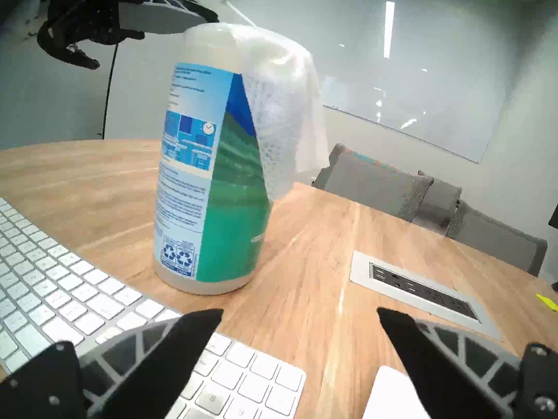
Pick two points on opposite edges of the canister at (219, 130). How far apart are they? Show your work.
True size ≈ 20.4 cm
Edge pixels: (205, 294), (228, 31)
Size in the image = √((228 - 205)² + (294 - 31)²) = 264 px
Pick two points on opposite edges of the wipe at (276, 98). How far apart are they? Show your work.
True size ≈ 11.0 cm
Edge pixels: (242, 25), (310, 169)
Size in the image = √((310 - 242)² + (169 - 25)²) = 159 px
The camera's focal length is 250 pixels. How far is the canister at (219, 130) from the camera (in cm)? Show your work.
Distance = focal length × true size / size in the image = 250 × 20.4 / 264 = 19.3 cm
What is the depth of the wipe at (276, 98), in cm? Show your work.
Distance = focal length × true size / size in the image = 250 × 11.0 / 159 = 17.3 cm
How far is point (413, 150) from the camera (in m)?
2.297
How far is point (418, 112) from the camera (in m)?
2.182
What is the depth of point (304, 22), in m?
2.167
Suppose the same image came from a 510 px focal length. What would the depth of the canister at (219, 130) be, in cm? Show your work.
Distance = focal length × true size / size in the image = 510 × 20.4 / 264 = 39.4 cm
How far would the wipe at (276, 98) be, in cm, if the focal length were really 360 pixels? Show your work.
Distance = focal length × true size / size in the image = 360 × 11.0 / 159 = 24.9 cm
